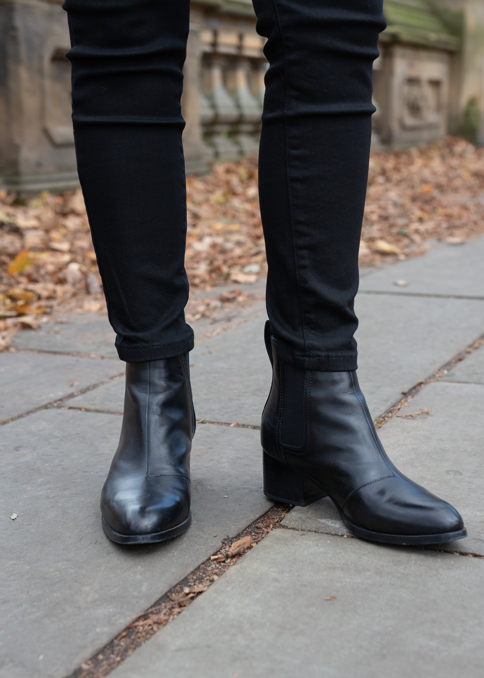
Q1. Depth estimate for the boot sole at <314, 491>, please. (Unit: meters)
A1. 1.238 meters.

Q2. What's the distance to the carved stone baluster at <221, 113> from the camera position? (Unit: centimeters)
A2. 468.7 centimeters.

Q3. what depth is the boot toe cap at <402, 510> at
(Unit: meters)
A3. 1.140 meters.

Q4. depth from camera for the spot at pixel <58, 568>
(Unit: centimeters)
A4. 112.5 centimeters.

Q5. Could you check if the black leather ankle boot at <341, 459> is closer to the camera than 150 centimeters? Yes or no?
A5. Yes.

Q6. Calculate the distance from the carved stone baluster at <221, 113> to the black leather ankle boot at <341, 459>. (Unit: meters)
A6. 3.647 meters.

